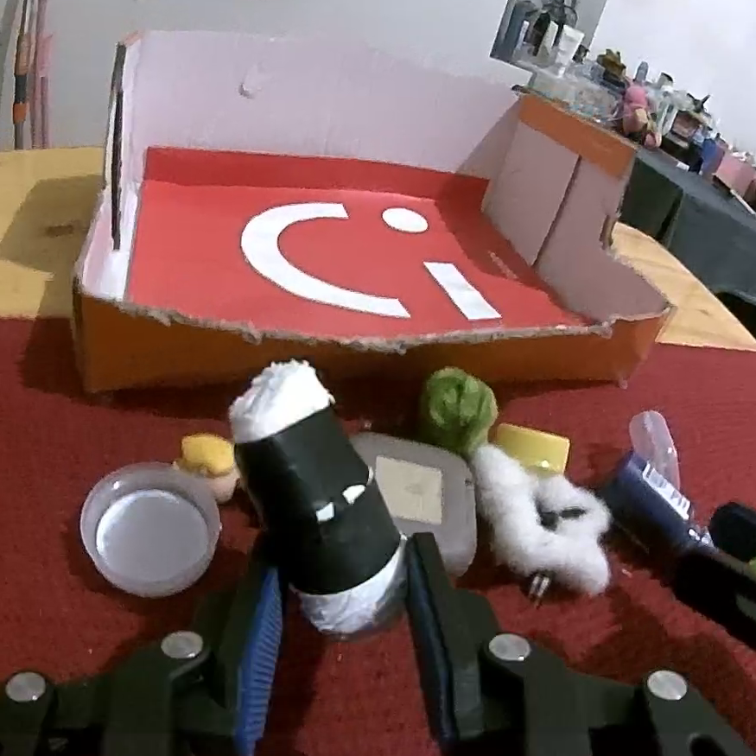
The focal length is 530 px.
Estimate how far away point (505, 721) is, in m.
0.07
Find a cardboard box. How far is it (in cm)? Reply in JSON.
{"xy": [351, 210], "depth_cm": 34.0}
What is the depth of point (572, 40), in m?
1.02
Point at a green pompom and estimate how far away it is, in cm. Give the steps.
Location: (456, 401)
Edges: (441, 448), (470, 375)
Size in the image = √((470 − 441)² + (448 − 375)²) = 79 px
True size ≈ 2.7 cm
Distance from the camera = focal length × true size / size in the image = 530 × 2.7 / 79 = 18.1 cm
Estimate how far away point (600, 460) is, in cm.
21.8
